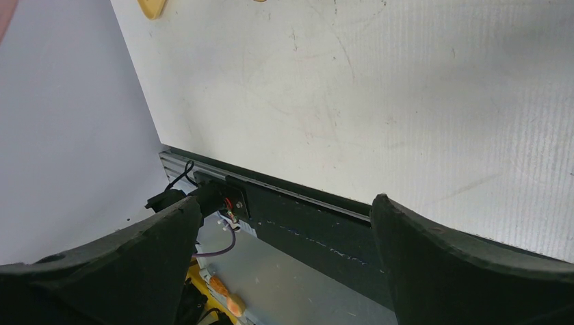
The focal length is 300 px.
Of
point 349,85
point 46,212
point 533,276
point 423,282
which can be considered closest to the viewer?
point 533,276

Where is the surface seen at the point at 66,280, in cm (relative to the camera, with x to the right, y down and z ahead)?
(-4.5, 2.4, 6.0)

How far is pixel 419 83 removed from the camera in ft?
0.867

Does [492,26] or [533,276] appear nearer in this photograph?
[533,276]

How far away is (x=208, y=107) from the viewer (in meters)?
0.549

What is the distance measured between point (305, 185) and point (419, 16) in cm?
26.9

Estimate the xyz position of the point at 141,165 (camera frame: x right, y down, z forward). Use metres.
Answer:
(-0.409, 0.008, 0.826)

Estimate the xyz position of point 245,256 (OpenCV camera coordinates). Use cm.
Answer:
(-9.9, 22.3, 70.0)

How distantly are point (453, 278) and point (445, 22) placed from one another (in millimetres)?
226

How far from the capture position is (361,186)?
359 millimetres

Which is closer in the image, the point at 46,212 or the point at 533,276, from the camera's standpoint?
the point at 533,276

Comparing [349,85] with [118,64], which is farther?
[118,64]

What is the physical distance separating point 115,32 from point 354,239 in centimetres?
73.6

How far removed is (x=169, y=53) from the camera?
22.63 inches

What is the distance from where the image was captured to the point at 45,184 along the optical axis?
68.2 centimetres

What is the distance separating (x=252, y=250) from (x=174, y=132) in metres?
0.337

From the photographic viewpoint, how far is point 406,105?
0.921 ft

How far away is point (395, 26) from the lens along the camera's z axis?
0.852 ft

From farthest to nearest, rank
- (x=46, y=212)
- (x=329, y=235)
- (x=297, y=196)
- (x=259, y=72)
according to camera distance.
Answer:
1. (x=46, y=212)
2. (x=297, y=196)
3. (x=329, y=235)
4. (x=259, y=72)

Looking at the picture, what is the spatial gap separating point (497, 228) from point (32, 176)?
0.865m

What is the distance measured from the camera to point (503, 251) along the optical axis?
3.03 inches

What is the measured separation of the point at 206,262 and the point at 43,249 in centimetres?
42.1

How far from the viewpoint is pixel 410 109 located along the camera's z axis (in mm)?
279
